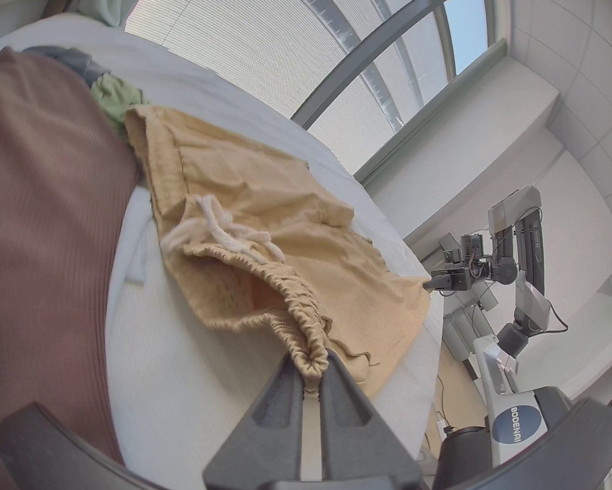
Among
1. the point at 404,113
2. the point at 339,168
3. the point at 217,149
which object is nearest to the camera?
the point at 217,149

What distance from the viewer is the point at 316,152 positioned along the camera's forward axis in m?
0.96

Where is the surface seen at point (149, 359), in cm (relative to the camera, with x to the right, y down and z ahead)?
(-9.0, 6.6, 8.6)

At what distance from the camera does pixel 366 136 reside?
5.844 ft

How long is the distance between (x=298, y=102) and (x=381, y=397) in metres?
1.69

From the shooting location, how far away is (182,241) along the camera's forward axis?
0.12 m

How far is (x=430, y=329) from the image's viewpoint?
1.530 feet

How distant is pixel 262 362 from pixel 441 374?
217.6 centimetres

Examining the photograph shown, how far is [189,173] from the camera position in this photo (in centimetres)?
15.9

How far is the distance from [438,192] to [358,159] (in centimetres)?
90.2

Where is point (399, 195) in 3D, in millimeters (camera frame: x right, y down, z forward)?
(1006, -534, 2016)

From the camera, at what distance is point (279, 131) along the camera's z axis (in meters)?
0.69

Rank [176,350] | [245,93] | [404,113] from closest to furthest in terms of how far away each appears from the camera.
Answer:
[176,350]
[245,93]
[404,113]

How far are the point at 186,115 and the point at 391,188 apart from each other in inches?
86.08

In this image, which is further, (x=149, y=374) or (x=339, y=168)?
(x=339, y=168)

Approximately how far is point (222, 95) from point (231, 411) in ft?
2.44

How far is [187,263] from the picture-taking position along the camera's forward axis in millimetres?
121

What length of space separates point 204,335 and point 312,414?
105 mm

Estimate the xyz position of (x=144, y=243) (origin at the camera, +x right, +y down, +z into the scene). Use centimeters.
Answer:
(-12.1, -0.1, 12.5)

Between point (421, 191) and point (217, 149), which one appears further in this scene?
point (421, 191)

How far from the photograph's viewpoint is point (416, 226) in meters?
1.94

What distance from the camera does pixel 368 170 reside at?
207.4 centimetres

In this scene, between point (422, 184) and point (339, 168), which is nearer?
point (339, 168)
